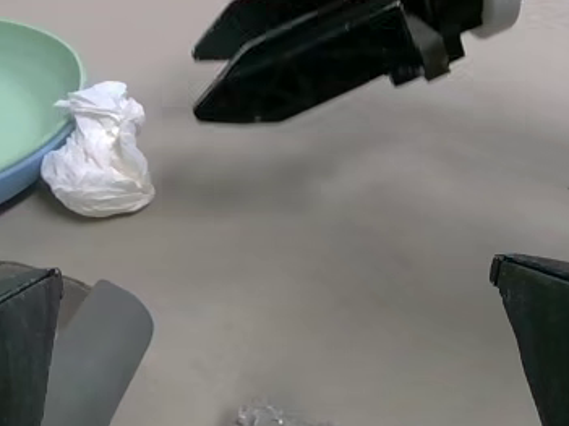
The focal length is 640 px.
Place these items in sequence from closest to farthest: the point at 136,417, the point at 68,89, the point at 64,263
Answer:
1. the point at 136,417
2. the point at 64,263
3. the point at 68,89

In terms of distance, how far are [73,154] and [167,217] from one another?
5.0 centimetres

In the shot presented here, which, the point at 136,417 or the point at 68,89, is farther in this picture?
the point at 68,89

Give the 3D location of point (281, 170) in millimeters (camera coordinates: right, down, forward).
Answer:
(-2, -20, 305)

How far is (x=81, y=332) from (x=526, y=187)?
222 mm

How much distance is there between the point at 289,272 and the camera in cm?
24.8

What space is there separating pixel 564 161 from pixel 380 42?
0.16 metres

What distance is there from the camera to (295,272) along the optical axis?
248 mm

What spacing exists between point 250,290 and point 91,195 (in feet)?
0.27

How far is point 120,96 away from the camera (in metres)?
0.28

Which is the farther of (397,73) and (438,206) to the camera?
(438,206)

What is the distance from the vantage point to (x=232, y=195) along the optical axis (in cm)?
28.7

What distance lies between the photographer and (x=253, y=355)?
0.698ft

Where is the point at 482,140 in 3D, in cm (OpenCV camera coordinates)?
(10.1, -3.8, 34.1)

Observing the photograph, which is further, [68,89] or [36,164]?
[68,89]

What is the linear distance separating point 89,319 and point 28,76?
0.23 m

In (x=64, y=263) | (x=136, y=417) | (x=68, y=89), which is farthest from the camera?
(x=68, y=89)

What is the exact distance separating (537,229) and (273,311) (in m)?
0.12

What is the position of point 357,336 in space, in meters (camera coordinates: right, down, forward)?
(0.025, 0.043, 0.223)

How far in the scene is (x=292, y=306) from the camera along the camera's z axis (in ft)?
0.76

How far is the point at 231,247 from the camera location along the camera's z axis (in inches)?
10.18

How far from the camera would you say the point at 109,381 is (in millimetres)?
167

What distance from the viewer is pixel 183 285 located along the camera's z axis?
0.780 ft
